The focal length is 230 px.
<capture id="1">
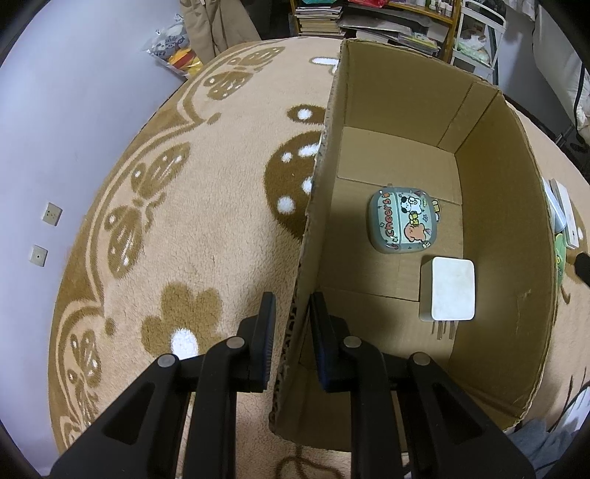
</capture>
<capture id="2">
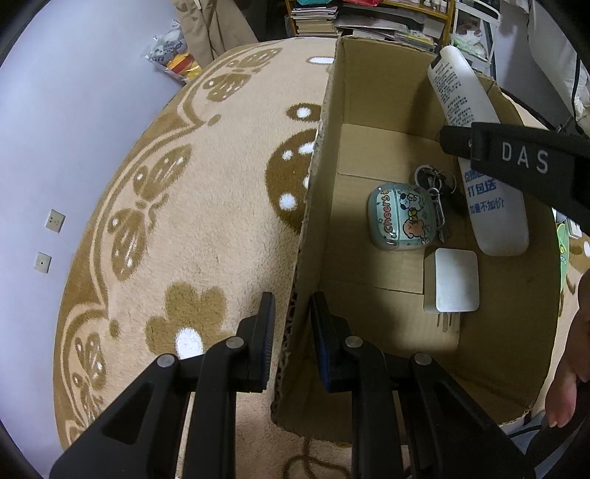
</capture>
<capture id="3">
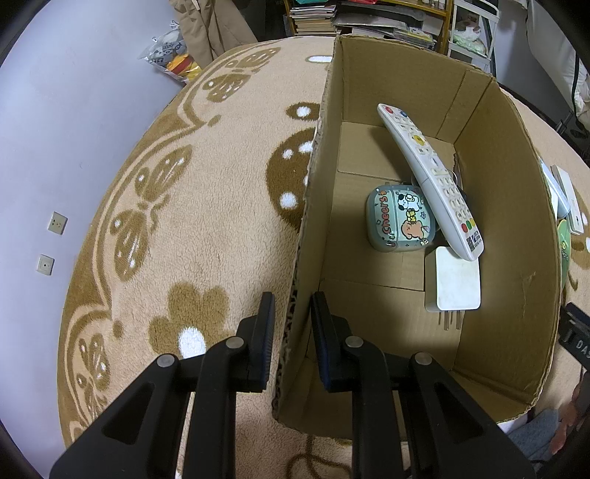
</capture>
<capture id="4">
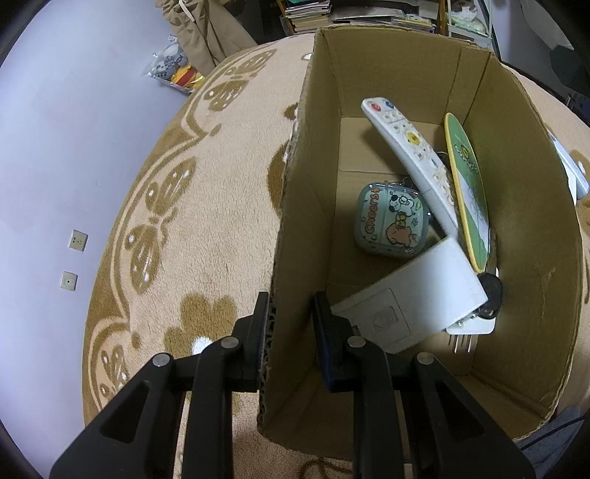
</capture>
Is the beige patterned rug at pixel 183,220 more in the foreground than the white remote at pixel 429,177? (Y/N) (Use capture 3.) N.
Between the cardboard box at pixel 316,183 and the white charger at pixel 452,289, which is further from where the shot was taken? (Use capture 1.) The white charger.
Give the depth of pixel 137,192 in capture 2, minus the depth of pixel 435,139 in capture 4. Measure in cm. 8.8 cm.
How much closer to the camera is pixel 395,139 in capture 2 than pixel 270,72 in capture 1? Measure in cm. 8.1 cm.
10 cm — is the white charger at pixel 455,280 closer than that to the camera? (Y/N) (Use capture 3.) N.
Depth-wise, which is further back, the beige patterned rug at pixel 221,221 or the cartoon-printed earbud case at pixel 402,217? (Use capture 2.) The beige patterned rug.
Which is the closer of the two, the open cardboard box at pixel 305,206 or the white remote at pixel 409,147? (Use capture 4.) The open cardboard box.
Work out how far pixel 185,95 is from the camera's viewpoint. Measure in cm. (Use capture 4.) 95.6 cm.
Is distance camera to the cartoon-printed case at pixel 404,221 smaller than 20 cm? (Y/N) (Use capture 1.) Y.
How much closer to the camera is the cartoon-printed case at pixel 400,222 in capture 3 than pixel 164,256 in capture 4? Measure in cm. 8.6 cm.
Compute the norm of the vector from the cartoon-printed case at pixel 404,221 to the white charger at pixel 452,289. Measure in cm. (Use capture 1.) 6.8 cm.
